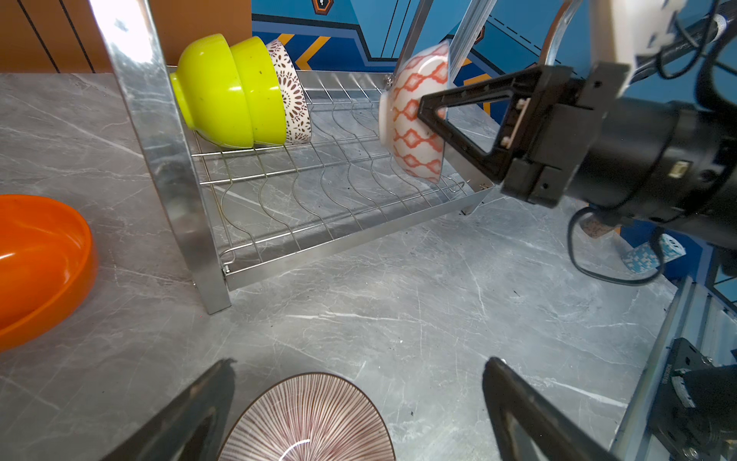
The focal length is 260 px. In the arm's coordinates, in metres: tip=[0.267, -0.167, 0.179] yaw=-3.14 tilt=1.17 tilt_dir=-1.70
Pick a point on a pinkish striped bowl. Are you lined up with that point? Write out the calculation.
Pinkish striped bowl: at (311, 419)
Where the gripper would land, going straight down: (309, 411)
Offset right in the picture: about 0.003 m
Offset up in the picture: about -0.004 m
Picture right, in the arm's axes = (cos(yaw), sin(yaw)) = (cos(-3.14), sin(-3.14)) = (-1.000, -0.002)
Picture up, in the arm's axes = (-sin(yaw), cos(yaw)) = (0.002, -1.000)
Move = offset right * picture right + offset up * picture up = 0.003 * (-1.000, -0.002) + (-0.004) * (0.002, -1.000) = (-0.003, 0.004) m
New position = tip + move = (0.267, -0.167) + (-0.003, 0.004) = (0.264, -0.163) m
Distance to move = sqrt((-0.003)^2 + 0.004^2) = 0.005 m
Lined up (within 0.02 m)? 0.005 < 0.02, so yes
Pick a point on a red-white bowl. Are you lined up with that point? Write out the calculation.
Red-white bowl: at (415, 115)
Where the gripper would land, going straight down: (309, 411)
Offset right in the picture: about 0.044 m
Offset up in the picture: about 0.178 m
Picture right, in the arm's axes = (cos(yaw), sin(yaw)) = (cos(-3.14), sin(-3.14)) = (-1.000, -0.002)
Picture up, in the arm's axes = (-sin(yaw), cos(yaw)) = (0.002, -1.000)
Move = offset right * picture right + offset up * picture up = 0.044 * (-1.000, -0.002) + 0.178 * (0.002, -1.000) = (-0.044, -0.178) m
New position = tip + move = (0.267, -0.167) + (-0.044, -0.178) = (0.223, -0.345) m
Distance to move = sqrt((-0.044)^2 + (-0.178)^2) = 0.183 m
Lined up (within 0.02 m)? 0.183 >= 0.02, so no
